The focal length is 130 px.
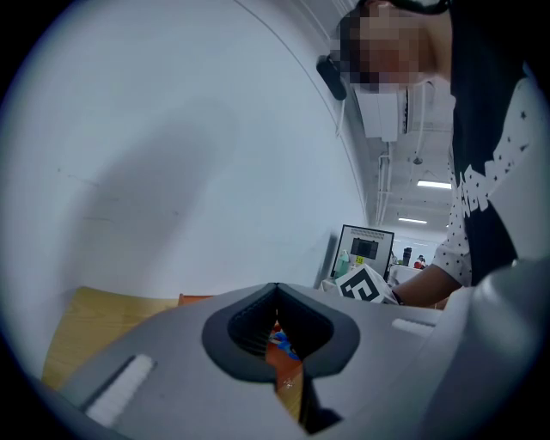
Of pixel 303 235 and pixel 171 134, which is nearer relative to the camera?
pixel 171 134

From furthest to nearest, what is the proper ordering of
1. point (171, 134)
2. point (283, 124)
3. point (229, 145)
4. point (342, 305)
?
point (283, 124), point (229, 145), point (171, 134), point (342, 305)

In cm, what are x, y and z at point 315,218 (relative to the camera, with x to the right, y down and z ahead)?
(27.9, -0.5, 86.8)

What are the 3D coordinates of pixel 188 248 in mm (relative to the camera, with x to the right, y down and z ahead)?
(-244, 83, 322)

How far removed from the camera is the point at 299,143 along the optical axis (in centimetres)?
63.6

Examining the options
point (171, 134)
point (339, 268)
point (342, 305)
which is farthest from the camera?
point (339, 268)

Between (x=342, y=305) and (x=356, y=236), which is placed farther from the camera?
(x=356, y=236)

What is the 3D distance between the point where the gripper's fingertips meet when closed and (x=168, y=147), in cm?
38.9

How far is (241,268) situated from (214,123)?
1.654 ft

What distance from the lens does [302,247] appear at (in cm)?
77.6

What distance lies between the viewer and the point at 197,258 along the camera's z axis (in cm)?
34.2

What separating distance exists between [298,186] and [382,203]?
4030 mm

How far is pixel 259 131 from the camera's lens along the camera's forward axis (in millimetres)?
442

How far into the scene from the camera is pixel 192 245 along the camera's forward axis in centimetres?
33.0

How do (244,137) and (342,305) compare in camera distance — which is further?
(244,137)

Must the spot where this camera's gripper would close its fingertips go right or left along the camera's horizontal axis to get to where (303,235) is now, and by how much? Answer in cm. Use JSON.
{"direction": "right", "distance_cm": 16.5}

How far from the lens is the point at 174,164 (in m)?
0.27

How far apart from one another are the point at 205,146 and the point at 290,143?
1.351 ft

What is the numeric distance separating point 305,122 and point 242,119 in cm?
46.3

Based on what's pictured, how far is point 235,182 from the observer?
40.7 centimetres

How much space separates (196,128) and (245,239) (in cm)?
39.2

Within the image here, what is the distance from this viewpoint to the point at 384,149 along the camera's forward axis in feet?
6.87

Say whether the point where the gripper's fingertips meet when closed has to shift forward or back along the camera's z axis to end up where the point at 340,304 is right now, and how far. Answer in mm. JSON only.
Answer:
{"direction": "back", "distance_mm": 48}

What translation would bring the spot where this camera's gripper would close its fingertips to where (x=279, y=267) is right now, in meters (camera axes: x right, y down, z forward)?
(0.015, 0.194, 0.530)

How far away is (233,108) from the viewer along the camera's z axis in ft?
1.15

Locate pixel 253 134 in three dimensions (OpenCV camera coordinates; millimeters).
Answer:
(-79, -317, 429)

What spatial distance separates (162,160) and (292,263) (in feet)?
2.40
